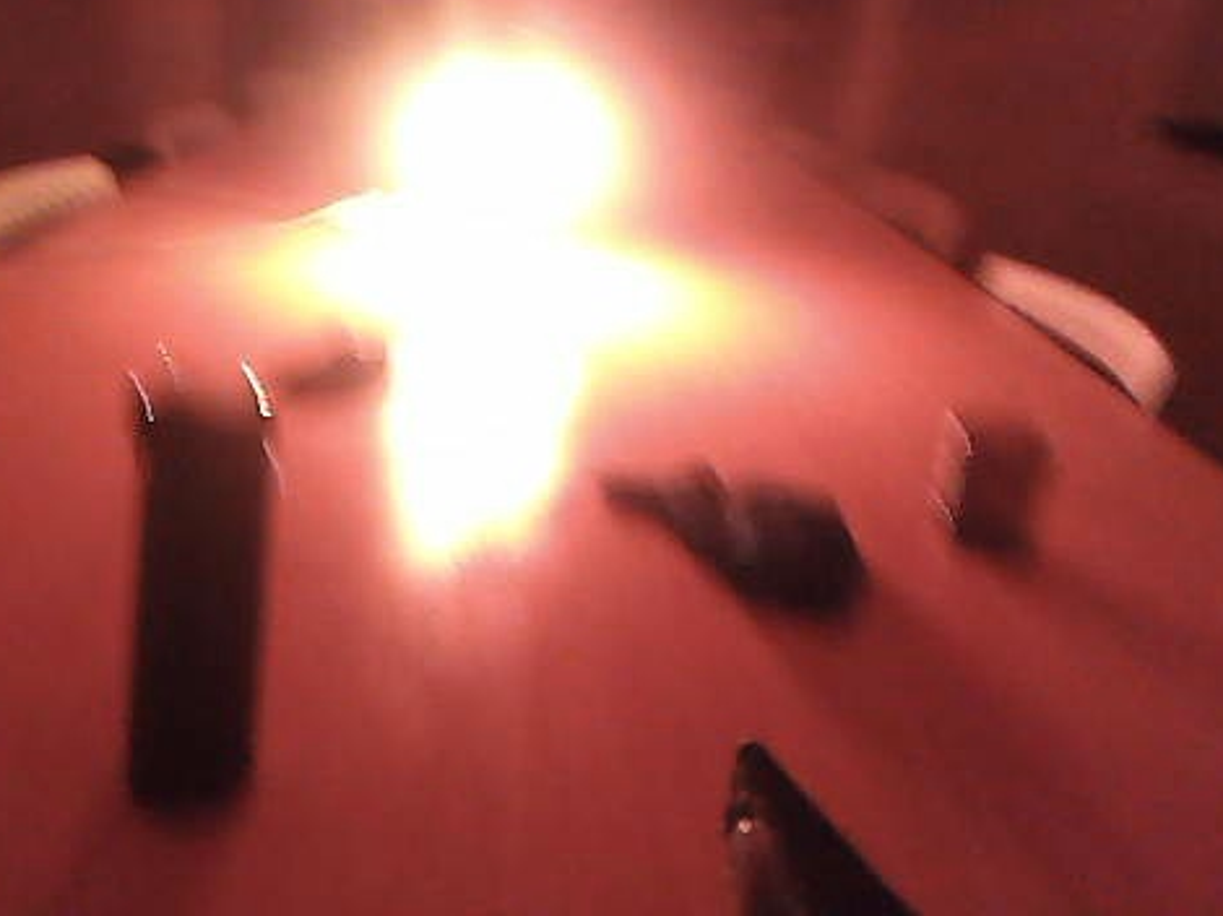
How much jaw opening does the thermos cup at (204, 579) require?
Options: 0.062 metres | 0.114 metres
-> 0.062 metres
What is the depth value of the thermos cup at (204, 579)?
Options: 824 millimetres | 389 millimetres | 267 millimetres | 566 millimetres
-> 566 millimetres
